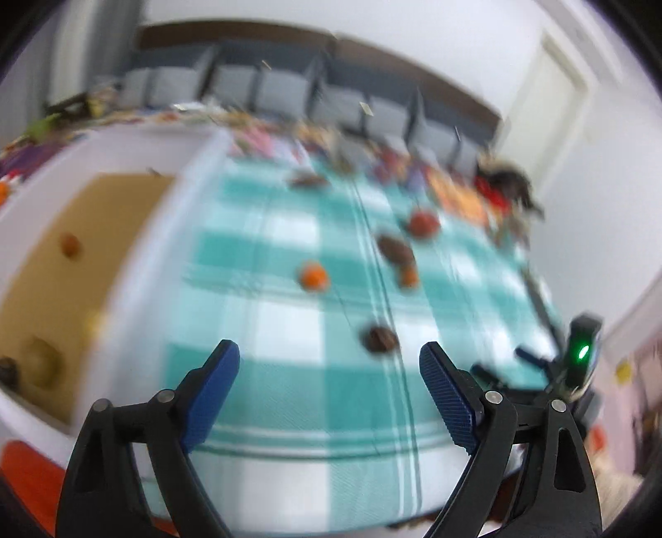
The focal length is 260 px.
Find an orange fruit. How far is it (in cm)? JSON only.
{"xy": [313, 277], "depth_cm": 30.4}
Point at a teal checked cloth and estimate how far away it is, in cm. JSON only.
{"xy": [329, 435], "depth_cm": 19.6}
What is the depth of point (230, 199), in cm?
39.1
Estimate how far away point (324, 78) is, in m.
1.053
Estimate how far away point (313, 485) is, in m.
0.159
